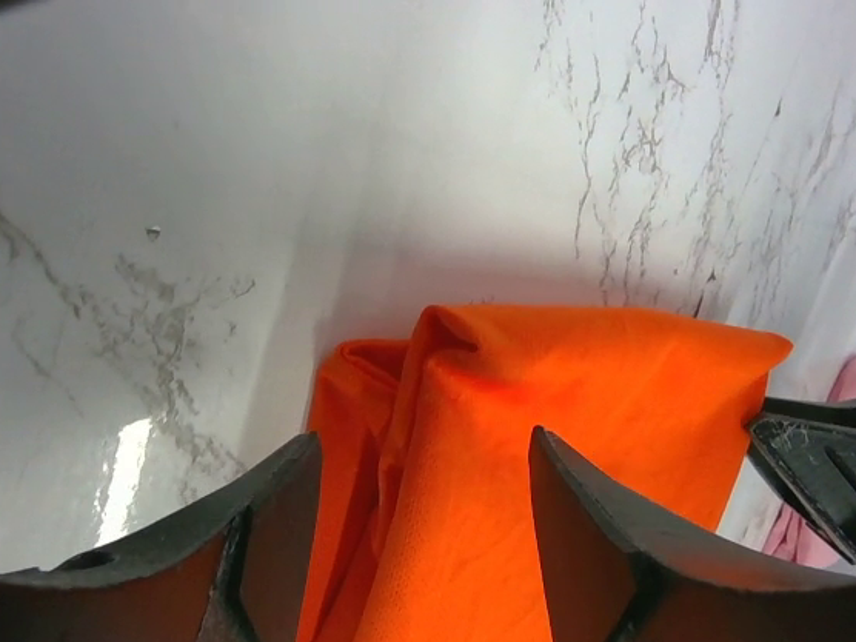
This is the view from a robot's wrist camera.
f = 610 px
### How far apart are the fingertips and the orange cloth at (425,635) in cm? Number only.
8.0

